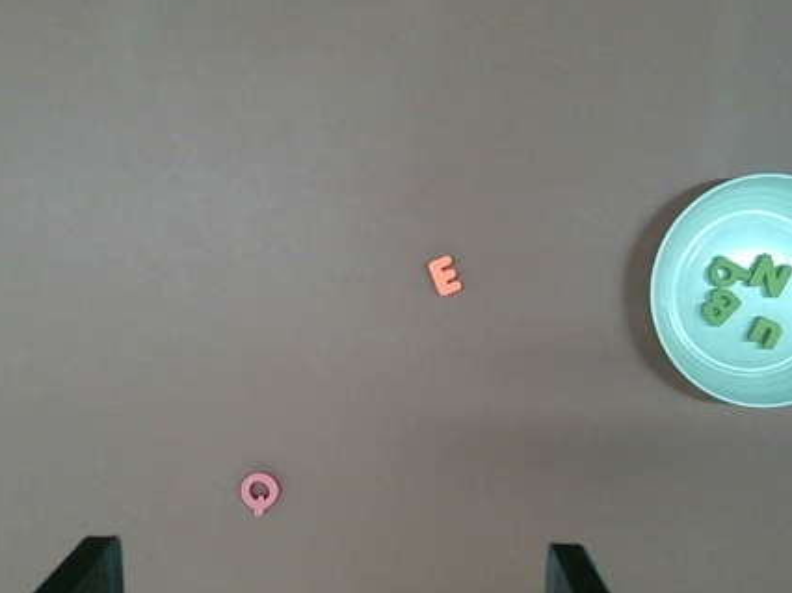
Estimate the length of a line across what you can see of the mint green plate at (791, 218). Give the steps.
Actual size ~ 19.7 cm
Opposite edges: (766, 175), (766, 406)
Size in pixels = 406 - 175 = 231 px
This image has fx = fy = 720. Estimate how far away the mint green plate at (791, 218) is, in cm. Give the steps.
Depth = focal length * actual size / size in pixels = 720 * 19.7 / 231 = 61.4 cm
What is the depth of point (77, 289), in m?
0.637
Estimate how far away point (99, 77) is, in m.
0.627
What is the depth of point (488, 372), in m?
0.638
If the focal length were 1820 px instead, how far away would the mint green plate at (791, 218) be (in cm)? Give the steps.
Depth = focal length * actual size / size in pixels = 1820 * 19.7 / 231 = 155.2 cm
